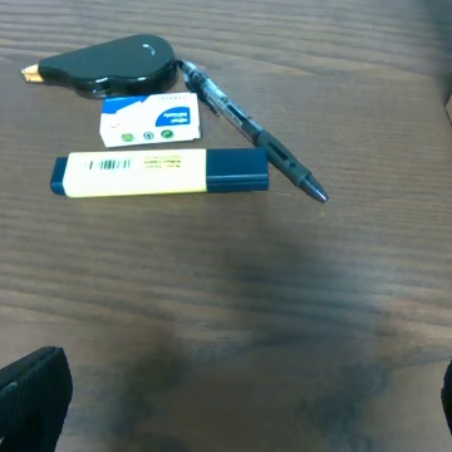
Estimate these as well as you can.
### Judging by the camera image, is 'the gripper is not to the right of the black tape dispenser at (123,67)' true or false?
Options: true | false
false

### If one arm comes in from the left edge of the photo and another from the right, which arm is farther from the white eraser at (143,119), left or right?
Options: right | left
right

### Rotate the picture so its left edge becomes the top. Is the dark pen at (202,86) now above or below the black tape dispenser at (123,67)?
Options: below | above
below

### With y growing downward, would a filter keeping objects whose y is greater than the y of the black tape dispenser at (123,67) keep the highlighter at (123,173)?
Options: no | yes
yes

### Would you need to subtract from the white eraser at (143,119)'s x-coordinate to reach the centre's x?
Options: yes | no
no

